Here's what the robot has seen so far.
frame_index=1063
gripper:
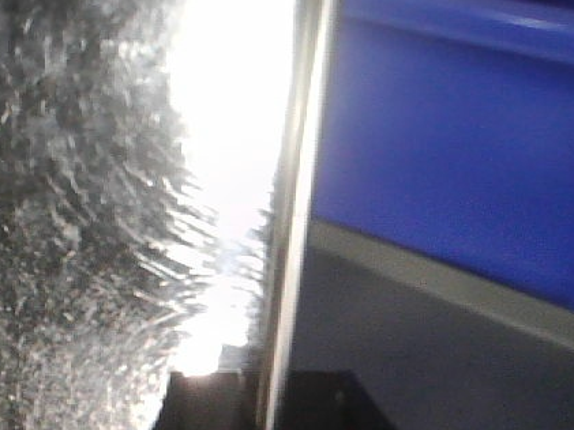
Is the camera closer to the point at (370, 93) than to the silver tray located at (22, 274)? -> No.
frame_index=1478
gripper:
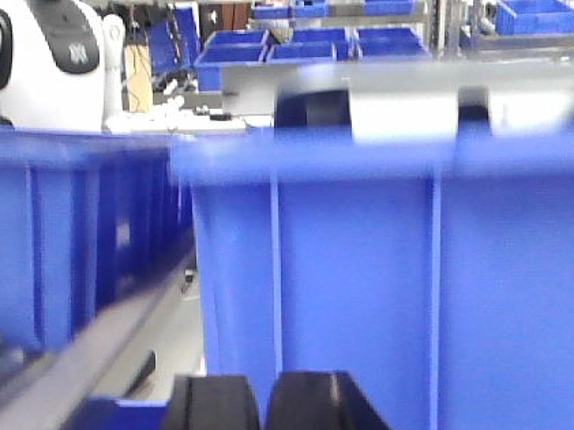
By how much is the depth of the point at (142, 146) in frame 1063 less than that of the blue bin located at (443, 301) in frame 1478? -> 16.4 centimeters.
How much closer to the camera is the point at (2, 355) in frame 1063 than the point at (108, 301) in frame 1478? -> 44.9 centimeters.
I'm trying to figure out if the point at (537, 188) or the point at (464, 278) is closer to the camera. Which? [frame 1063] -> The point at (537, 188).
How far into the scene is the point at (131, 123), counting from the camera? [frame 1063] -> ~12.7 centimeters.
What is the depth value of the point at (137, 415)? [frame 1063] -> ~13.4 centimeters.
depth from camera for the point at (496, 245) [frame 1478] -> ~28.4 centimeters.
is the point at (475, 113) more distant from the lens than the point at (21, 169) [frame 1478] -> No.
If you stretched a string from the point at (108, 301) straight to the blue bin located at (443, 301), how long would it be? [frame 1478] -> ~38.0 centimeters.
